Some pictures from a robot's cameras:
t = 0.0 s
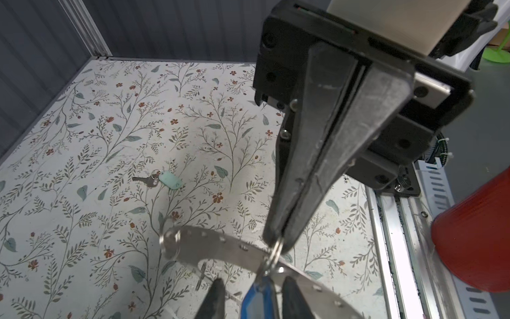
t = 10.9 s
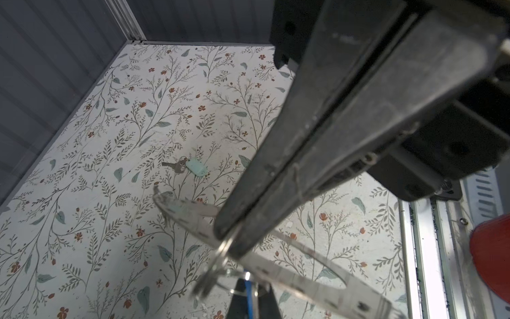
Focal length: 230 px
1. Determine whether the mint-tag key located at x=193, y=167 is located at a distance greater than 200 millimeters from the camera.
Yes.
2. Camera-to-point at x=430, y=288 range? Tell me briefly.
Roughly 295 millimeters from the viewpoint.
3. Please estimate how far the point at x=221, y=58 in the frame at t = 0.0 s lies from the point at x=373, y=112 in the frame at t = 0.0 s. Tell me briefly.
It's about 670 millimeters.
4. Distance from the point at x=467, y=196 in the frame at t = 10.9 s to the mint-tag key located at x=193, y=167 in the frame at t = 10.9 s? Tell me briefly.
The distance is about 440 millimeters.
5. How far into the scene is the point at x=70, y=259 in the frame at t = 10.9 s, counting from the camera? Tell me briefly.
Approximately 371 millimeters.
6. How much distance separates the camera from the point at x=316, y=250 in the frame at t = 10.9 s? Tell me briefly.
Somewhere near 332 millimeters.
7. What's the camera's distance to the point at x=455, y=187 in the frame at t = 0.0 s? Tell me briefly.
I'd estimate 387 millimeters.
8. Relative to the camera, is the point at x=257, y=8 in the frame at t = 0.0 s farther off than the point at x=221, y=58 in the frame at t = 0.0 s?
No.
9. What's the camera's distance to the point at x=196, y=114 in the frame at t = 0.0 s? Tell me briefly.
Around 507 millimeters.
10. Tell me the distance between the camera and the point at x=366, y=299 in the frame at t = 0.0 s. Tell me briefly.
Around 302 millimeters.
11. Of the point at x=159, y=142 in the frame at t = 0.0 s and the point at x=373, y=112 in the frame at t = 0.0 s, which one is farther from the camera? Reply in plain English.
Probably the point at x=159, y=142 in the frame at t = 0.0 s.
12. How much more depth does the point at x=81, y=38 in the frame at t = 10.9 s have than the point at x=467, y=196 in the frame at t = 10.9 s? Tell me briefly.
Depth difference is 237 millimeters.
